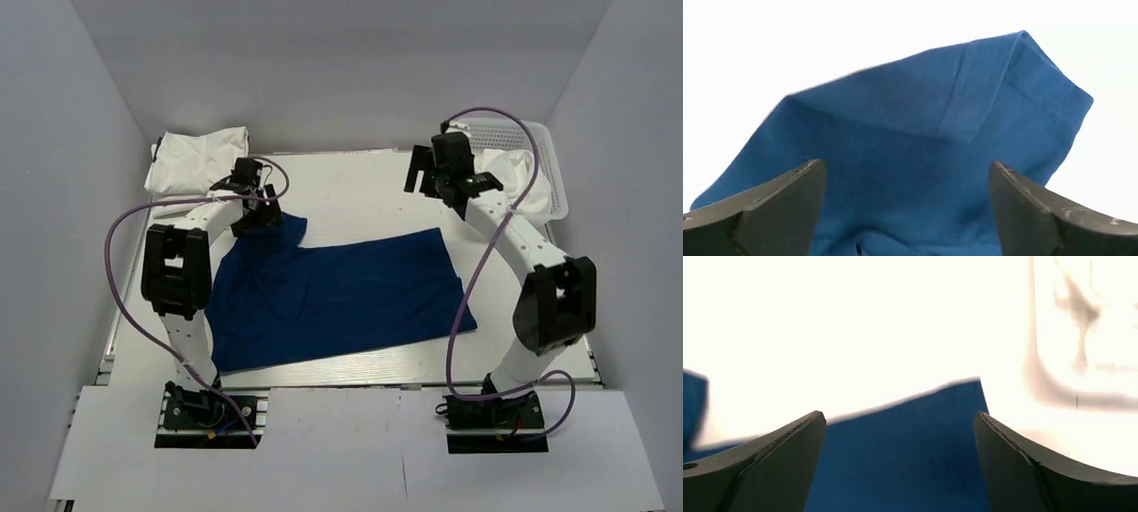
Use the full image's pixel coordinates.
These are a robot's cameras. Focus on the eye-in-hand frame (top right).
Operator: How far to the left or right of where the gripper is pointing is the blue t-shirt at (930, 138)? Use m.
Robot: Right by 0.014 metres.
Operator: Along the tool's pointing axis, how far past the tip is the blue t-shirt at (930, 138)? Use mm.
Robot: About 33 millimetres.
